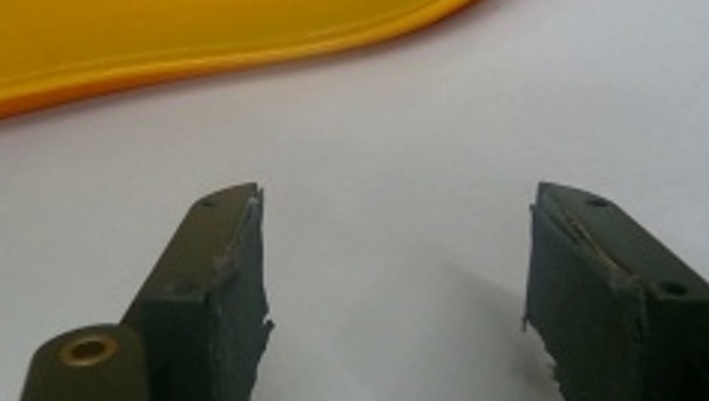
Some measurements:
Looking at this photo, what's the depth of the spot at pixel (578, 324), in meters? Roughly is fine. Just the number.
0.08
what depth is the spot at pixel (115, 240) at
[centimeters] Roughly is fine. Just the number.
15
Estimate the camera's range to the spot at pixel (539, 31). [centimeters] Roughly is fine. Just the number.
16
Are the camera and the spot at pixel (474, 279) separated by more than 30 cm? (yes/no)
no
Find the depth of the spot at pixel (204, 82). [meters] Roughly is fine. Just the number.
0.17
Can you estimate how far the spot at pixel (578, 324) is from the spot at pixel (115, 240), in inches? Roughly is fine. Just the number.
4
